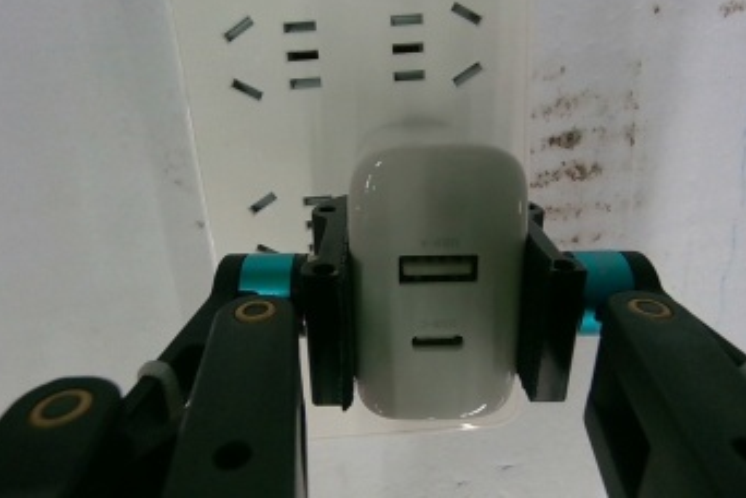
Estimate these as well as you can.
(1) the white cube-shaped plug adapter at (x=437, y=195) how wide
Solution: ~3.2 cm
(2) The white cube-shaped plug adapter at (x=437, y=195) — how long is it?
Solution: ~5.4 cm
